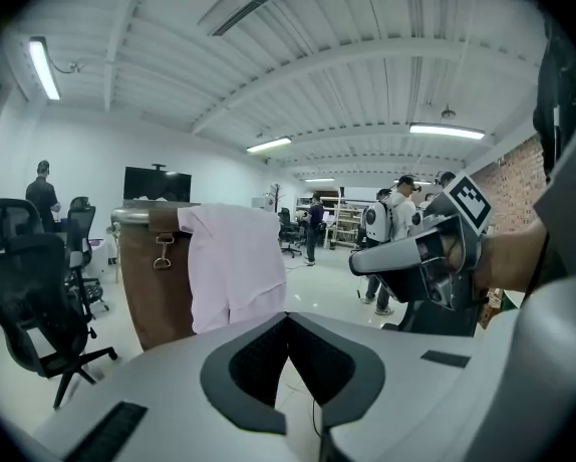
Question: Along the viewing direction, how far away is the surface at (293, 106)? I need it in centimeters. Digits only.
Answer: 227

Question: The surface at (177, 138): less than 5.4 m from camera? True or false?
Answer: true

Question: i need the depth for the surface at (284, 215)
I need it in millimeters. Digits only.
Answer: 4063

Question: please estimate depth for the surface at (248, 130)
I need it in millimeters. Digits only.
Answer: 3115

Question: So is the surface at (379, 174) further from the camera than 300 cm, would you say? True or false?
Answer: true

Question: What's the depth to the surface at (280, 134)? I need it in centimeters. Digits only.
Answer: 334

